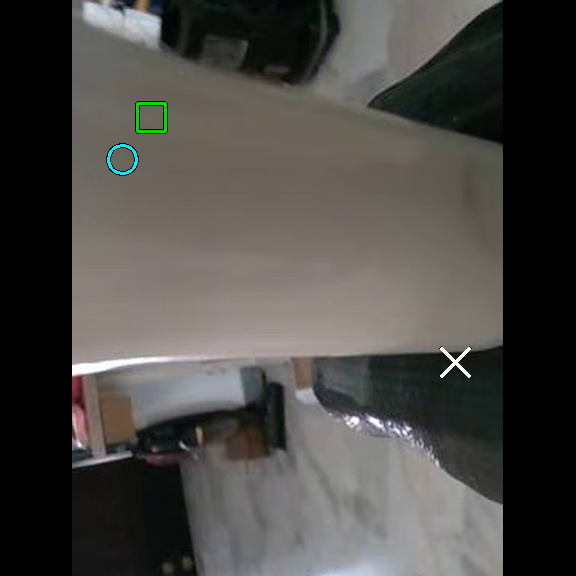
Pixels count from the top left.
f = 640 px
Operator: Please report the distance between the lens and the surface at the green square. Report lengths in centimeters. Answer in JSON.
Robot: {"result_cm": 5.6}
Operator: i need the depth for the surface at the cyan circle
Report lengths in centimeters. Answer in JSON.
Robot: {"result_cm": 5.4}
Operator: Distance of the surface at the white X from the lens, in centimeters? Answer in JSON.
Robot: {"result_cm": 6.2}
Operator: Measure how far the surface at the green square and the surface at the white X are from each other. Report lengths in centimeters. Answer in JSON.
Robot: {"result_cm": 3.6}
